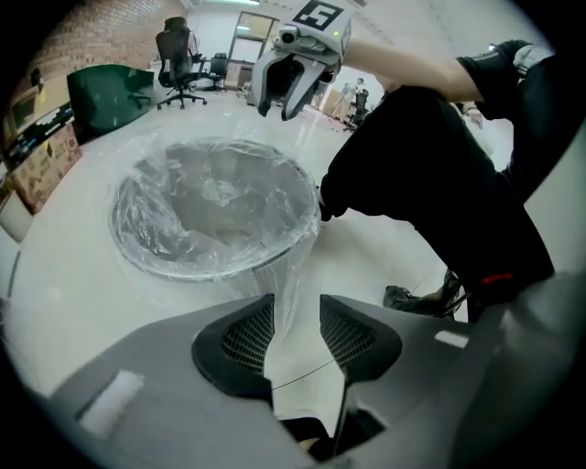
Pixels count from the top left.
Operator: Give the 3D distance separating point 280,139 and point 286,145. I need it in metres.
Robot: 0.113
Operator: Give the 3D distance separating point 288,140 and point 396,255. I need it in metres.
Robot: 1.196
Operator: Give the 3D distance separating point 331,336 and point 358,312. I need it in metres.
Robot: 0.041
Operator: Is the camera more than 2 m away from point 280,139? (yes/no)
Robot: No
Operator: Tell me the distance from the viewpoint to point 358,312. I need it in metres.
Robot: 0.074
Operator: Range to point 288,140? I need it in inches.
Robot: 43.0
